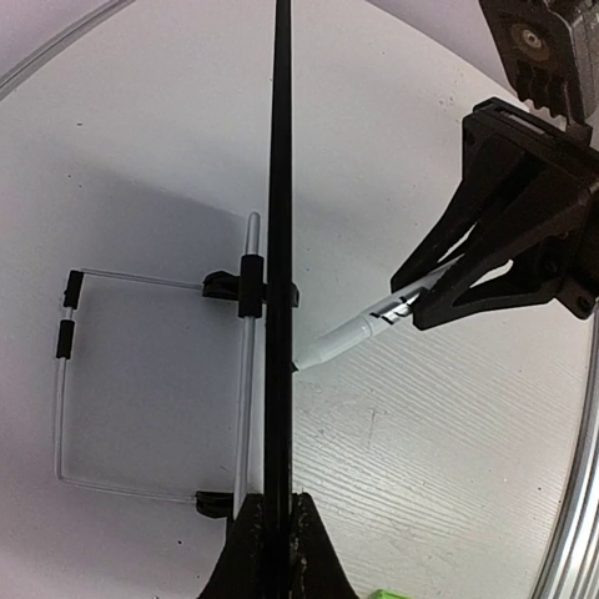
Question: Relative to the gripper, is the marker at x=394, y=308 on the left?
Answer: no

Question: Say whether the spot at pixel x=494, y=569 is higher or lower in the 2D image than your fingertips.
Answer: The spot at pixel x=494, y=569 is lower in the 2D image.

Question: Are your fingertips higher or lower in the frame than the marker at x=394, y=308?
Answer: The fingertips are lower in the frame.

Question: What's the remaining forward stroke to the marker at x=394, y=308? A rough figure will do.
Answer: 0.07 metres or so.

